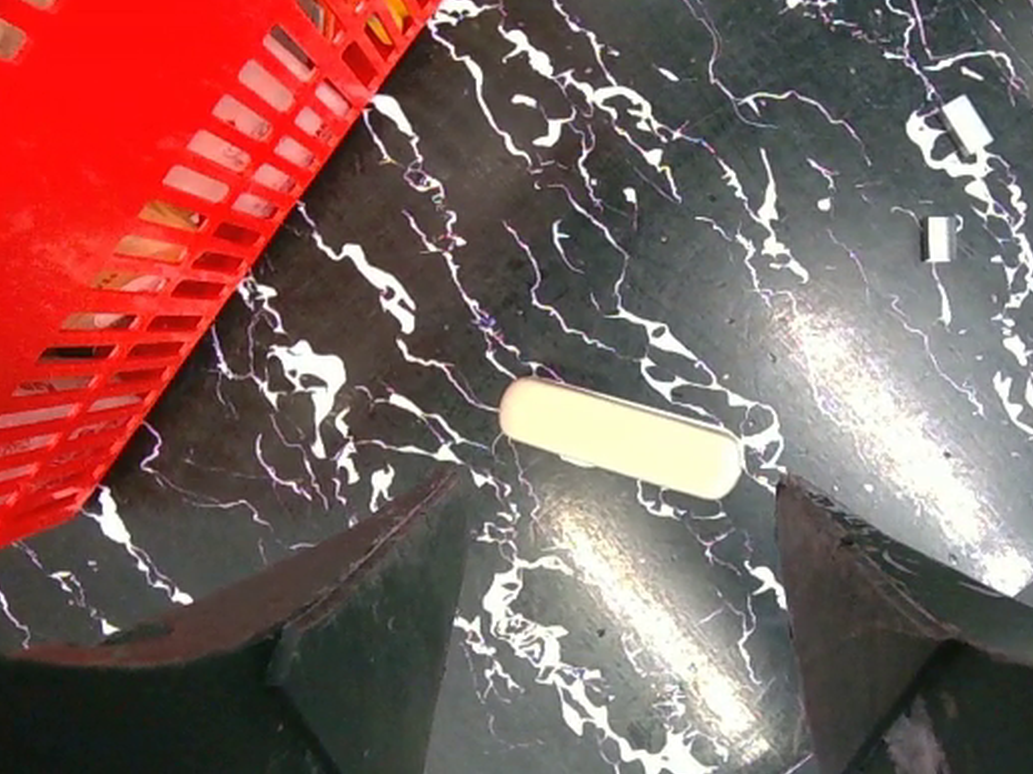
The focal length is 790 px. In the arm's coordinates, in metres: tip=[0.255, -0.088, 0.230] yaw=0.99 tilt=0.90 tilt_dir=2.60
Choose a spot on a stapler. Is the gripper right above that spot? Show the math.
Stapler: pixel (622, 437)
Going straight down, the gripper lands at: (644, 448)
Error right in the image: about -0.009 m
Error up in the image: about 0.005 m
Image right, in the arm's axes = (cos(yaw), sin(yaw)) = (cos(0.99), sin(0.99)) = (0.549, 0.836)
Image up, in the arm's axes = (-sin(yaw), cos(yaw)) = (-0.836, 0.549)
Move = error right * image right + error up * image up = -0.009 * (0.549, 0.836) + 0.005 * (-0.836, 0.549) = (-0.009, -0.005) m
Goal = tip + move = (0.255, -0.088) + (-0.009, -0.005) = (0.246, -0.093) m
Distance to move = sqrt((-0.009)^2 + (-0.005)^2) = 0.010 m
Lined up (within 0.02 m)? 0.010 < 0.02, so yes
